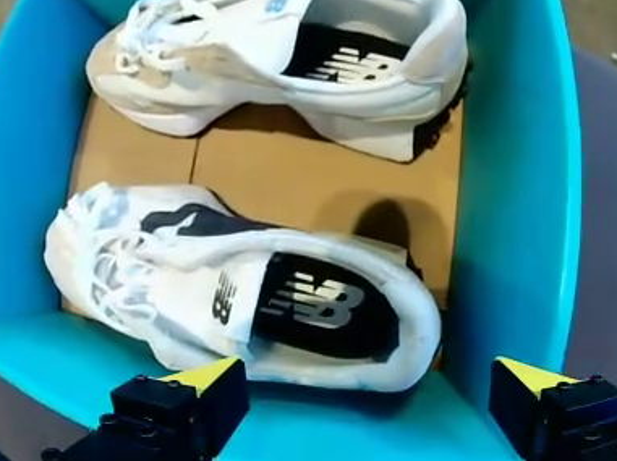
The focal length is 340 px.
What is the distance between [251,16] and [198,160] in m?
0.132

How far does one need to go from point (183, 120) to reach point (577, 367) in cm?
40.0

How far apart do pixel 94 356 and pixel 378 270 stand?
19.9 cm

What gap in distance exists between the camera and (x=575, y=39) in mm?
963

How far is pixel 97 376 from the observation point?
0.544ft

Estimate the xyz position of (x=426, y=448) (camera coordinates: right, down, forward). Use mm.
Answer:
(50, 101, 126)

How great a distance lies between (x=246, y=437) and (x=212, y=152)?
204 millimetres

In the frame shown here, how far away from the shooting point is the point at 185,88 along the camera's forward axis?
19.2 centimetres

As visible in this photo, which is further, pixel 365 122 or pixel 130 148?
pixel 130 148

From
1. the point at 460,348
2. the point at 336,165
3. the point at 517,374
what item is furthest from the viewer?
the point at 336,165

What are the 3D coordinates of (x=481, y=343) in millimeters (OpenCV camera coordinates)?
(97, 66, 169)

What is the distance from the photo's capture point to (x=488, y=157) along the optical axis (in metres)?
0.187

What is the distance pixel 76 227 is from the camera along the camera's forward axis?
7.33 inches

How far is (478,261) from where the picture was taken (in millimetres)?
190

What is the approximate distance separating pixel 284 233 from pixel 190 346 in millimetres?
72

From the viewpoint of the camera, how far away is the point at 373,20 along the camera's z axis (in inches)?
7.47

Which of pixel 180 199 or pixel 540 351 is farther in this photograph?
pixel 180 199

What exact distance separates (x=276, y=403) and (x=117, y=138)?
0.843 feet

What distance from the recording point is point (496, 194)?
0.173 metres

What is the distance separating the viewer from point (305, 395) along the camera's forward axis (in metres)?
0.186

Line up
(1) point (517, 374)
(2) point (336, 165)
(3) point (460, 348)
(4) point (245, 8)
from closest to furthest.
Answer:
(1) point (517, 374)
(4) point (245, 8)
(3) point (460, 348)
(2) point (336, 165)

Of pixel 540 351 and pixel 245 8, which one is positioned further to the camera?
pixel 245 8

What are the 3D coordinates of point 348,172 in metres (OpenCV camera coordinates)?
(0.029, -0.043, 0.248)
